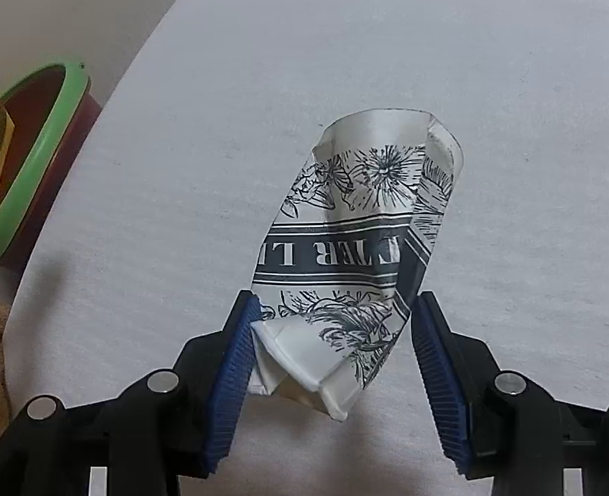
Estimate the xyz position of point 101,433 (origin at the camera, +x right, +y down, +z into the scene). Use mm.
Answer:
(-40, 38, 70)

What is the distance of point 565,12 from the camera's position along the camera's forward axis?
0.693ft

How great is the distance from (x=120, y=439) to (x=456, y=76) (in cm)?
24.3

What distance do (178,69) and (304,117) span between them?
0.143 meters

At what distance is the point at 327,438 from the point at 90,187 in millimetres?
254

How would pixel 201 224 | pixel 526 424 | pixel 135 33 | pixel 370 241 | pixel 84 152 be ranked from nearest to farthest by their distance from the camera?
pixel 526 424 < pixel 370 241 < pixel 201 224 < pixel 84 152 < pixel 135 33

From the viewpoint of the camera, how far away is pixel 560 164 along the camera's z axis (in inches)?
7.23

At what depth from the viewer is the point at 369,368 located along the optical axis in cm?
10.3

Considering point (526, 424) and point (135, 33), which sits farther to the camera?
point (135, 33)

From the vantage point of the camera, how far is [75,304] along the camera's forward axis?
0.861ft

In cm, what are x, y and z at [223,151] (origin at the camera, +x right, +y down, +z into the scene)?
(-5.3, -6.1, 26.3)

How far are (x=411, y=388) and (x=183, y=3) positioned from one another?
0.402 meters

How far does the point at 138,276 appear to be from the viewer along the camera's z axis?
0.250 m

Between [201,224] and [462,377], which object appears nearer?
[462,377]

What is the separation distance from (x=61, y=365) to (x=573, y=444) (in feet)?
0.955

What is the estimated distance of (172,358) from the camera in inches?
8.70

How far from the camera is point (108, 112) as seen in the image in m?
0.332

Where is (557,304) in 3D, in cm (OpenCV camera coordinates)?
(11.3, 2.8, 16.3)

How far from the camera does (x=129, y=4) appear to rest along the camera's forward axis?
59.0 centimetres

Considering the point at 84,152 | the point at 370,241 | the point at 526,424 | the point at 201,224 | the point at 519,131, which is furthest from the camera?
the point at 84,152

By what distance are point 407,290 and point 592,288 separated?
0.118 m

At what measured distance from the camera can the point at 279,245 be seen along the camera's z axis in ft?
0.409

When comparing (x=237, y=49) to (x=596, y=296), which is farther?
(x=237, y=49)
